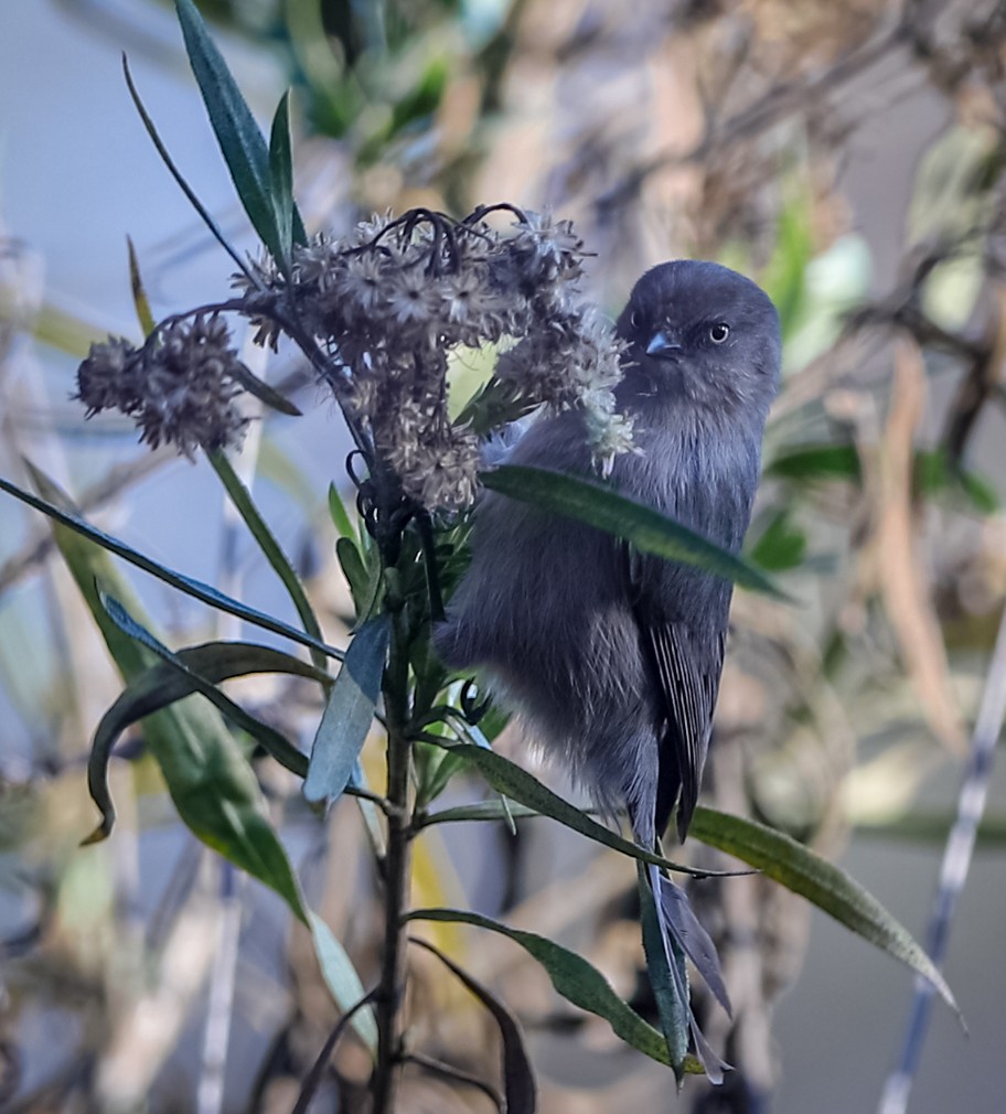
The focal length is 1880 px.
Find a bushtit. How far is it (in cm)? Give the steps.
Location: (620, 600)
Opposite edges: (686, 260), (714, 1074)
Apparent span = √((714 - 686)² + (1074 - 260)²) = 814 px
Physical span ≈ 10.5 cm
Distance from the camera = focal length · physical span / apparent span = 1880 · 10.5 / 814 = 24.3 cm
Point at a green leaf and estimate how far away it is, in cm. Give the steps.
Location: (205, 768)
Opposite edges: (31, 469), (374, 1048)
Apparent span = √((374 - 31)² + (1048 - 469)²) = 673 px
Physical span ≈ 8.2 cm
Distance from the camera = focal length · physical span / apparent span = 1880 · 8.2 / 673 = 22.9 cm
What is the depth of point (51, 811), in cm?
32.7
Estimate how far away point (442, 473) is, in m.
0.18
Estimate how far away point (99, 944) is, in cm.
32.9
